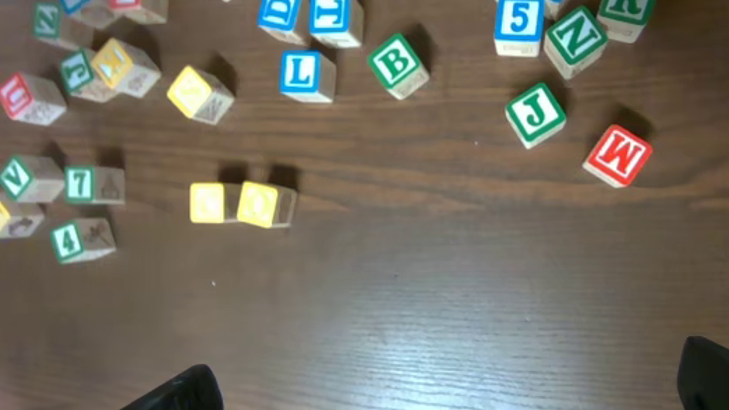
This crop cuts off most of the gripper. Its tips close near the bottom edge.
Is the green-J wooden cube at pixel (535, 113) within 3cm of the gripper's line of approach?
=> No
Exercise: find the lateral displacement from the fingertips to the red-M wooden cube at pixel (615, 154). In cm, please. Digits only. Positive means right.
=> +11.4
Does the green-N wooden cube at pixel (573, 38) lie closer than 46cm to the tips of the claw?
=> Yes
How far forward until the jaws are level with the green-J wooden cube at pixel (535, 113) in cm? Digits only.
=> 22.8
